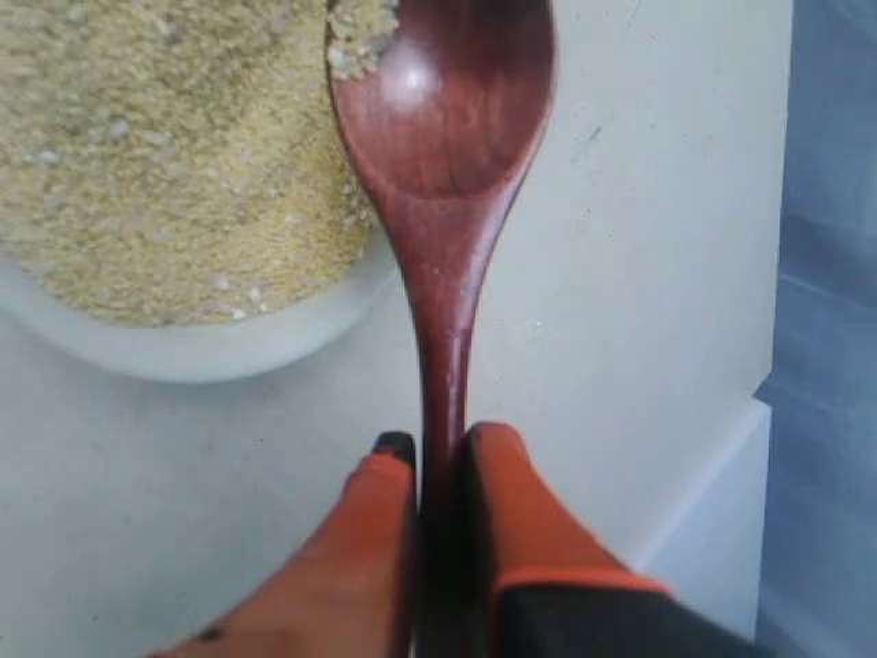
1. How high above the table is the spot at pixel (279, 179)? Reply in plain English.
It's 3.8 cm up.
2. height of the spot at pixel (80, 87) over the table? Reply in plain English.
Its height is 5.1 cm.
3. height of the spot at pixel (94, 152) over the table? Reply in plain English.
It's 4.9 cm up.
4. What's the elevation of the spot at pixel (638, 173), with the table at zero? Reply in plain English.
Its height is 0.0 cm.
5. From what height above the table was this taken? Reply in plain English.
The camera is at 18.6 cm.
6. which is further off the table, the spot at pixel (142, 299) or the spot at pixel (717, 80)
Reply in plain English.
It's the spot at pixel (142, 299).
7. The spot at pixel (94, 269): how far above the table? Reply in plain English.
Its height is 5.1 cm.
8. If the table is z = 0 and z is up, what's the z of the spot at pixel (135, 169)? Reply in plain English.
Its height is 4.5 cm.
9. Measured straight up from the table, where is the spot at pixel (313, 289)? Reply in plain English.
Its height is 4.7 cm.
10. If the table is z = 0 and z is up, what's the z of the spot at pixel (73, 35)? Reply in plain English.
Its height is 5.1 cm.
